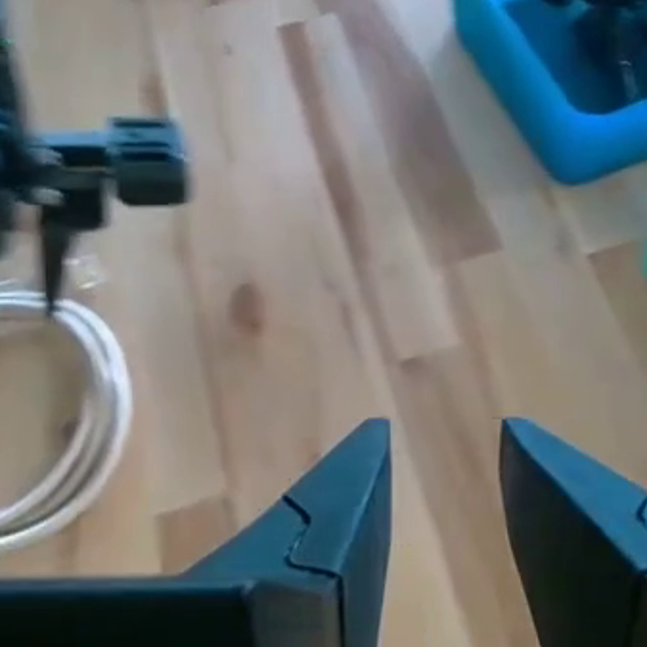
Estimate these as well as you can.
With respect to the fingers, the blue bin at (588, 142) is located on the right.
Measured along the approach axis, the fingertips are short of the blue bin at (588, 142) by 0.260 m.
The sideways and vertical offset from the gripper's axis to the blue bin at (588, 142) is 0.095 m right and 0.036 m up.
